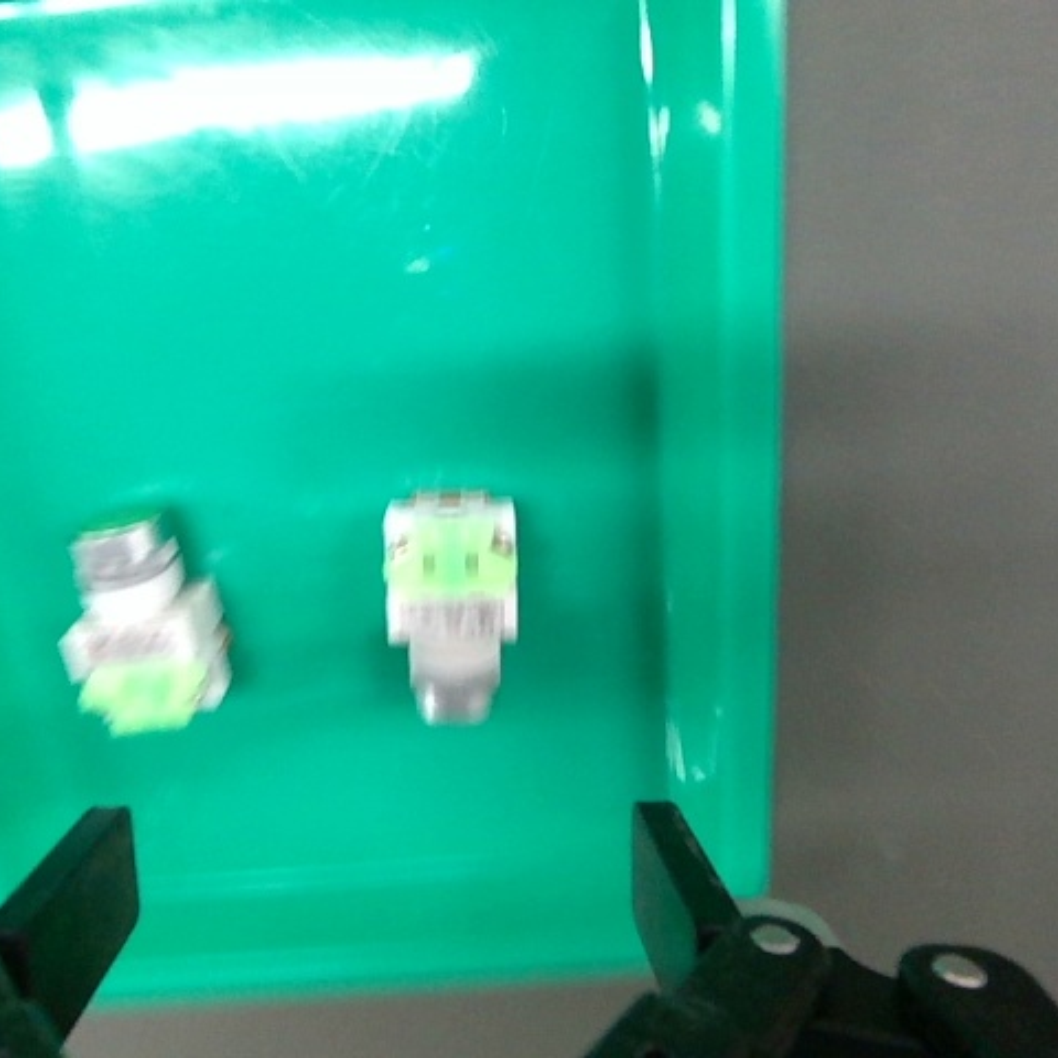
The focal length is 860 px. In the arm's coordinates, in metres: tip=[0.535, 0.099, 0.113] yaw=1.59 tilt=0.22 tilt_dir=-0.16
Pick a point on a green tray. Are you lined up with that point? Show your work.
Green tray: at (270, 270)
Where the gripper would land: (417, 659)
Offset right in the image ≈ -0.040 m
Offset up in the image ≈ 0.110 m
Image right, in the arm's axes = (cos(yaw), sin(yaw)) = (cos(1.59), sin(1.59)) = (-0.019, 1.000)
Image up, in the arm's axes = (-sin(yaw), cos(yaw)) = (-1.000, -0.019)
Move = offset right × image right + offset up × image up = -0.040 × (-0.019, 1.000) + 0.110 × (-1.000, -0.019) = (-0.109, -0.042) m
Goal = tip + move = (0.535, 0.099) + (-0.109, -0.042) = (0.426, 0.057) m
Length of the move = √((-0.109)² + (-0.042)²) = 0.117 m
Lined up (within 0.02 m)? 0.117 ≥ 0.02, so no
